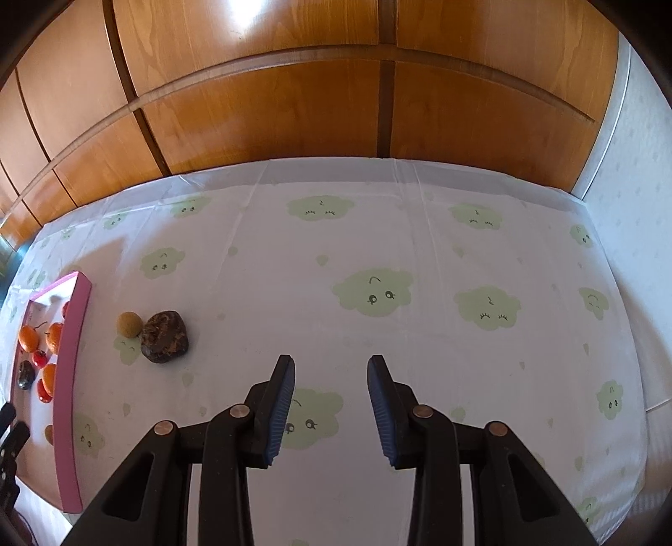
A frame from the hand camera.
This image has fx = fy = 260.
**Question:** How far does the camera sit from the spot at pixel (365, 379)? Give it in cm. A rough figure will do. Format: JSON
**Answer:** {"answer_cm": 18}

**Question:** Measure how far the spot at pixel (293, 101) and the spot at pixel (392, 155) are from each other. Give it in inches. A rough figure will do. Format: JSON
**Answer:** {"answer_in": 6}

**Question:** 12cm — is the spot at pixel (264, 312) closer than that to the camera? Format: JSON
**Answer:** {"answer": false}

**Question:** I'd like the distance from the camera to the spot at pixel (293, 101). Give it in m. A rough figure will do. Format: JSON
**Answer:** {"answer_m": 0.28}

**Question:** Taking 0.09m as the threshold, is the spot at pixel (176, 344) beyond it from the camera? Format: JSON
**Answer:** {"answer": true}

